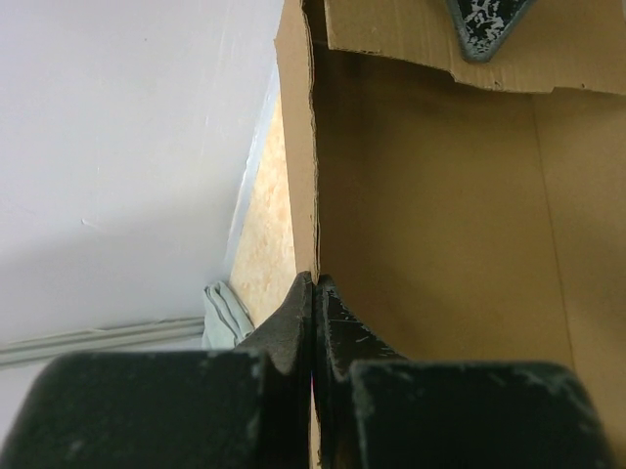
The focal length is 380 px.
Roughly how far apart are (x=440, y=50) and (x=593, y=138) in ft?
0.414

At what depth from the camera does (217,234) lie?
73.6 centimetres

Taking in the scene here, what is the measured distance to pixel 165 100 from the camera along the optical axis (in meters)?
0.549

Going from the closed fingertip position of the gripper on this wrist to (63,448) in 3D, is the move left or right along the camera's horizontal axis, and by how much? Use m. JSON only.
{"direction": "left", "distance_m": 0.021}

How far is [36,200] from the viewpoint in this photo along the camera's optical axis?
1.802 feet

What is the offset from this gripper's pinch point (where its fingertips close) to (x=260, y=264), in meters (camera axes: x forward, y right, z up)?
(0.492, -0.097, -0.030)

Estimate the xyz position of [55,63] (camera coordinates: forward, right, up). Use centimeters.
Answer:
(46.4, -32.3, 21.2)

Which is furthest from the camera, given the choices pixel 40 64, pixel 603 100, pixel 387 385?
pixel 40 64

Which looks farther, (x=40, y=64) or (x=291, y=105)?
(x=40, y=64)

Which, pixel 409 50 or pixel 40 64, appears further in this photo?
pixel 40 64

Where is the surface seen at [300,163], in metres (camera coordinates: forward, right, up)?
(0.154, -0.007, 0.029)

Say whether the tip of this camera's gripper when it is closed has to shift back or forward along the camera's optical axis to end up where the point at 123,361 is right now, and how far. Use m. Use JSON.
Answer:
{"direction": "back", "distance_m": 0.115}

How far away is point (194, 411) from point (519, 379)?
27mm

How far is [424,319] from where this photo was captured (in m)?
0.200

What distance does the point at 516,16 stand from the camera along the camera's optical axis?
145 mm

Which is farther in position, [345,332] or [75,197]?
[75,197]

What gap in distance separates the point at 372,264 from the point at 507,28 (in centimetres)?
11.7

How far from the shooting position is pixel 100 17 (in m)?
0.457

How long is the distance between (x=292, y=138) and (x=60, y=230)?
0.581 meters

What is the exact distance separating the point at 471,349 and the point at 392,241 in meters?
0.074

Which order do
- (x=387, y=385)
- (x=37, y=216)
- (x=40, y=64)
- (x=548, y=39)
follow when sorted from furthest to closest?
1. (x=37, y=216)
2. (x=40, y=64)
3. (x=548, y=39)
4. (x=387, y=385)

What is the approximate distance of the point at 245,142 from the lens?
0.646 meters

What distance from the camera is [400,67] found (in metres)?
0.215

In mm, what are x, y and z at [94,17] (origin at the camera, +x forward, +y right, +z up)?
(454, -269, 263)

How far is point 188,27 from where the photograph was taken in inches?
19.91

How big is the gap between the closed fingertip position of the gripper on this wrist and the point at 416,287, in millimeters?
73

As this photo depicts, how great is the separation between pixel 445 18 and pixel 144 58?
1.541 ft
